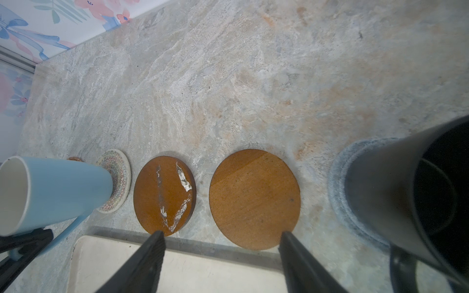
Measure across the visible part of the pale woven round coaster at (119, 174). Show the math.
Physical size ≈ 10.4 cm
Edges: (113, 149), (114, 211)
Apparent size = √((114 − 113)² + (211 − 149)²) = 62 px
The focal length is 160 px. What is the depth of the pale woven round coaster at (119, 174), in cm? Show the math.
Distance = focal length × physical size / apparent size = 160 × 10.4 / 62 = 26.8 cm
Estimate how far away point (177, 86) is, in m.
0.281
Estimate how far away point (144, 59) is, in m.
0.324
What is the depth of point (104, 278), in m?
0.269
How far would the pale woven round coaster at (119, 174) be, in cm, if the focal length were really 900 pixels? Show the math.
Distance = focal length × physical size / apparent size = 900 × 10.4 / 62 = 151.0 cm
